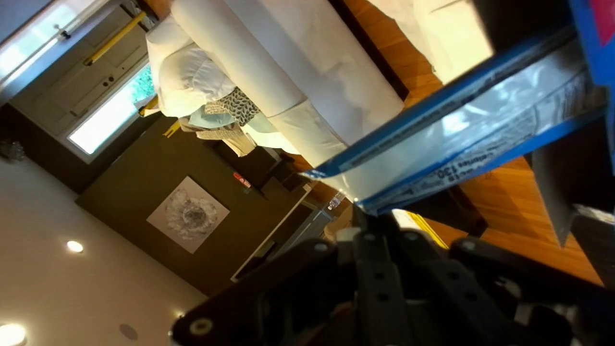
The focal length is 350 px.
camera distance the point at column 258, row 252 minus the point at column 30, row 332 (m): 3.11
lens-to-point at column 244, row 186 distance (m): 5.28
the point at column 84, row 152 distance from lens (m): 4.92
point-to-point distance the point at column 15, row 157–the point at column 80, row 211 (m): 1.07
the point at column 121, row 166 / the point at column 258, row 252 distance (m): 2.32
